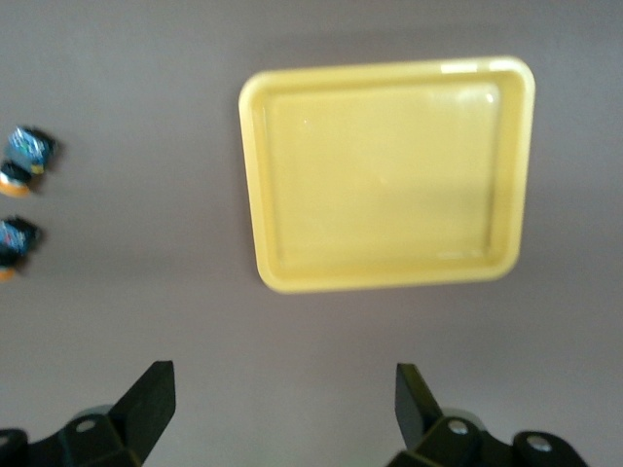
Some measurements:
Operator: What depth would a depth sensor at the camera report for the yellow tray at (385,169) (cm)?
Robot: 47.0 cm.
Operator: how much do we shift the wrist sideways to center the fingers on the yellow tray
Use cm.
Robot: 10.4 cm right.
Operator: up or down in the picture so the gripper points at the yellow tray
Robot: Up.
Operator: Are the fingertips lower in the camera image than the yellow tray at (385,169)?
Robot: Yes.
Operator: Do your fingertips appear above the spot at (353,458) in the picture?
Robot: Yes.
